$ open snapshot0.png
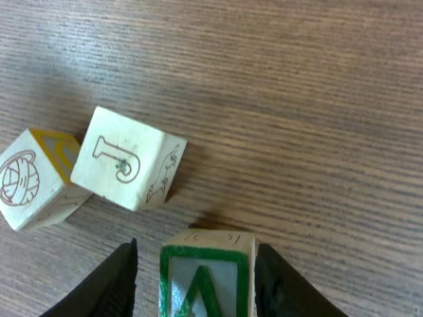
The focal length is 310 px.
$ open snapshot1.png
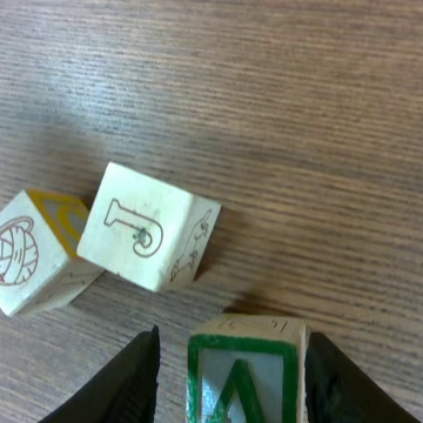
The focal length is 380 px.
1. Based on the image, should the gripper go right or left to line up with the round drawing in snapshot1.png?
left
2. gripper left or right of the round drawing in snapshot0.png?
right
